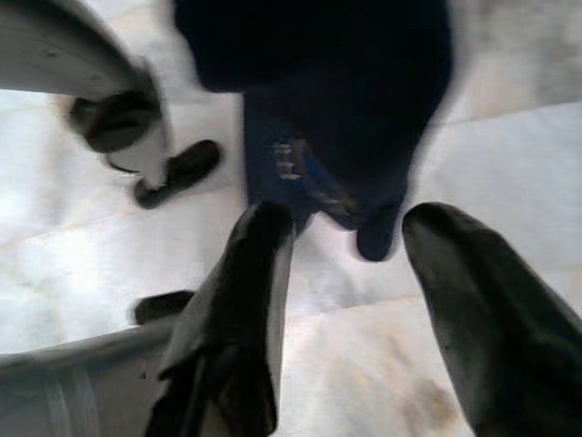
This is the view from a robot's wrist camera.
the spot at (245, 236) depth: 8.0 centimetres
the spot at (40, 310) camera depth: 67.1 centimetres
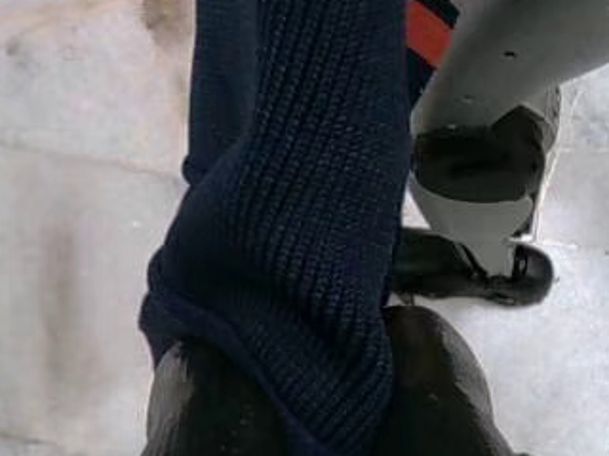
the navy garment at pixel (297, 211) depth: 7.0 centimetres
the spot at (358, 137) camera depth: 7.4 centimetres
